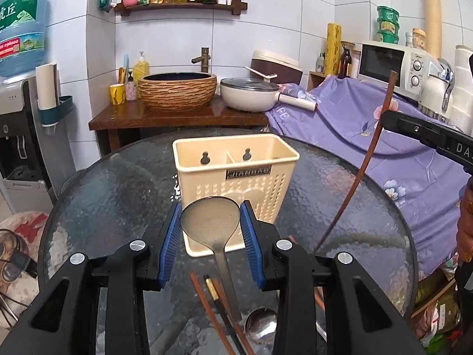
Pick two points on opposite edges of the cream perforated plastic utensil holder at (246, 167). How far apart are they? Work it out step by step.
True span ≈ 14.5 cm
Edge pixels: (175, 161), (289, 181)
Span in pixels = √((289 − 175)² + (181 − 161)²) = 116 px
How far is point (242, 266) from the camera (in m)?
0.263
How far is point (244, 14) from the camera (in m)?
1.052
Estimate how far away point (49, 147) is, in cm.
67.9
